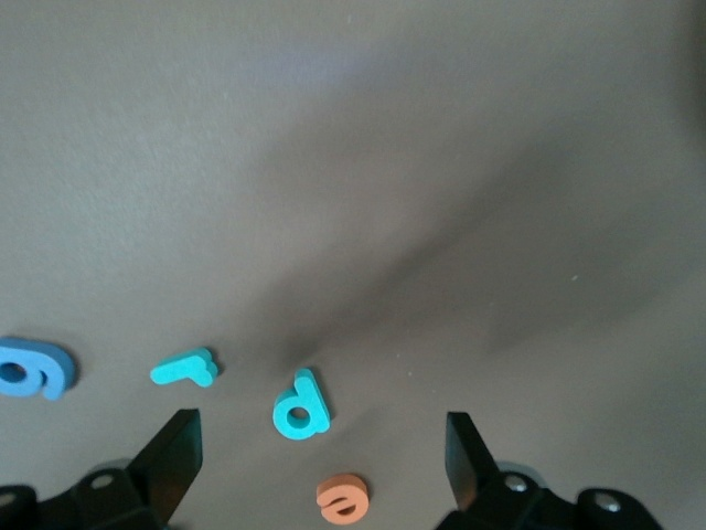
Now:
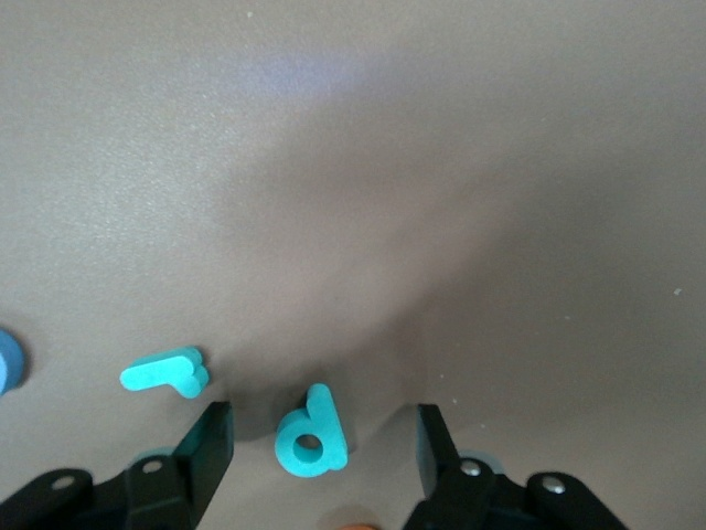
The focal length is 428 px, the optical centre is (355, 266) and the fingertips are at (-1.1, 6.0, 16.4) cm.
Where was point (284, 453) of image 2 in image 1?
[280, 422]
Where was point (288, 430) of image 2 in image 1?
[282, 404]
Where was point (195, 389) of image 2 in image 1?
[208, 379]
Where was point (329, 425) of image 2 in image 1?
[313, 399]
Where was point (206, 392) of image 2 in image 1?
[217, 381]
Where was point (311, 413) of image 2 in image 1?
[298, 391]
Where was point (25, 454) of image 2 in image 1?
[82, 439]
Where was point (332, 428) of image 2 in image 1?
[316, 402]
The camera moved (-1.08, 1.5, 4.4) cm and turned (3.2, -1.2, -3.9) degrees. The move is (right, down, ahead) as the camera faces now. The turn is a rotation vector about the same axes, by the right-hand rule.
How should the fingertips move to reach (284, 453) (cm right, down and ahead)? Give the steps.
Same point in image 1: (280, 422)
Lens distortion: small
With the camera's turn undone = (280, 422) rotated by (-3.2, 1.2, 3.9) degrees = (276, 444)
Shift in y = 444 - 453 = -9 px, too small to triangulate
Depth by eye ≈ 15.0 cm
Right of the camera = (x - centre x) · depth / focal length = (284 - 355) · 15.0 / 428 = -2.5 cm
Down from the camera = (y - centre y) · depth / focal length = (453 - 266) · 15.0 / 428 = 6.6 cm
Offset = (right, down, depth) - fingertips = (-2.5, 6.6, 15.0) - (-1.1, 6.0, 16.4) = (-1.4, 0.6, -1.4) cm
Would the fingertips close on that exact spot? yes
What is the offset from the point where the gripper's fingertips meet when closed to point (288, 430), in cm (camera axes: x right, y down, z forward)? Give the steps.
Same point in image 1: (282, 404)
Lens distortion: small
With the camera's turn undone = (282, 404) rotated by (-3.2, 1.2, 3.9) degrees = (280, 425)
Shift in x = 280 - 288 = -8 px, too small to triangulate
Depth by eye ≈ 14.9 cm
Right of the camera = (x - centre x) · depth / focal length = (288 - 355) · 14.9 / 428 = -2.3 cm
Down from the camera = (y - centre y) · depth / focal length = (430 - 266) · 14.9 / 428 = 5.7 cm
Offset = (right, down, depth) - fingertips = (-2.3, 5.7, 14.9) - (-1.1, 6.0, 16.4) = (-1.2, -0.3, -1.5) cm
Would the fingertips close on that exact spot? yes
